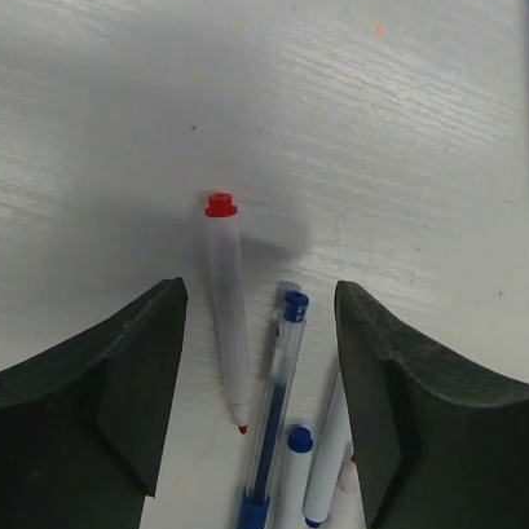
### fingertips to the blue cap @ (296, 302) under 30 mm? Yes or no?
yes

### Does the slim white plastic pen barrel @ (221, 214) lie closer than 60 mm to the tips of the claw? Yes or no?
yes

